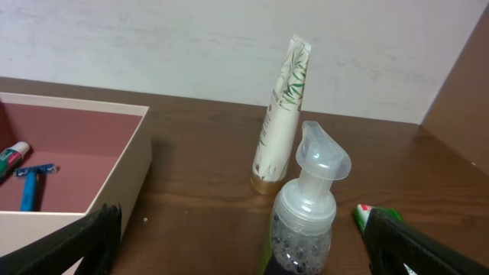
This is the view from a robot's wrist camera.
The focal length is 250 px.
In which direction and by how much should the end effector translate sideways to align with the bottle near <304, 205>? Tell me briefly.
I'd say 4.1 centimetres to the right.
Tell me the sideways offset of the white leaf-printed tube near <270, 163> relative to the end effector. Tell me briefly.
3.6 centimetres to the right, roughly.
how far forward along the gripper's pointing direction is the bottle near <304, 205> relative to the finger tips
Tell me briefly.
I'd say 6.0 centimetres.
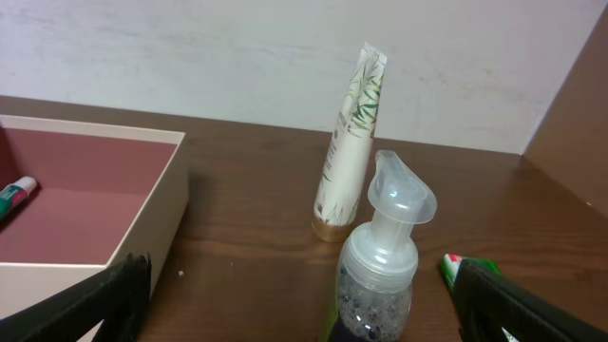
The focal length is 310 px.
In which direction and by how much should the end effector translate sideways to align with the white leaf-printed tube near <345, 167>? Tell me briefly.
I'd say 4.2 centimetres to the right.
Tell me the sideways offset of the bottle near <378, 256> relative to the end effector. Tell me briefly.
4.1 centimetres to the right, roughly.
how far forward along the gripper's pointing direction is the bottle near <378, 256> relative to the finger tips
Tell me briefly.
I'd say 6.0 centimetres.
